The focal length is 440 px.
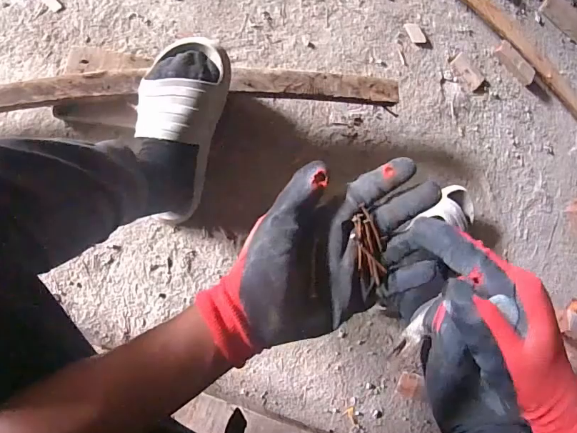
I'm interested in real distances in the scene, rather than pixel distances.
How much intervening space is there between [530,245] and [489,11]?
1.730 ft

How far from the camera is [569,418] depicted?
0.23m

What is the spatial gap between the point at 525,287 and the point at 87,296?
614 mm

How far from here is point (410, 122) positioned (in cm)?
80.4

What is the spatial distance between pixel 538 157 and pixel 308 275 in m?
0.83

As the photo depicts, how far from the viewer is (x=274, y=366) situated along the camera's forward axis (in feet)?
2.32

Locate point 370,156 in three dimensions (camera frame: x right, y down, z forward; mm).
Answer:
(148, -111, 785)

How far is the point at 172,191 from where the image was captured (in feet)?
1.92

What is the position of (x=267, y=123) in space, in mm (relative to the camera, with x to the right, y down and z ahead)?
(-34, -156, 727)

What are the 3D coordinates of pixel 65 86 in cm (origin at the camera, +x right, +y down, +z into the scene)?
(-32.5, -20.5, 57.5)

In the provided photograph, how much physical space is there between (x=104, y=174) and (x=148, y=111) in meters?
0.19

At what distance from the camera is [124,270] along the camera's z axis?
65.7 centimetres

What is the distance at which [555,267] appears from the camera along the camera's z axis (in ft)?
2.96

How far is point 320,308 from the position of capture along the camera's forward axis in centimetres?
32.4

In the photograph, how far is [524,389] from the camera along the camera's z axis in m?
0.23

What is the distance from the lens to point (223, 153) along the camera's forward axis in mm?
703

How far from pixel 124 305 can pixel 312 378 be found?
1.121 feet

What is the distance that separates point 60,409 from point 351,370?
57.3 cm
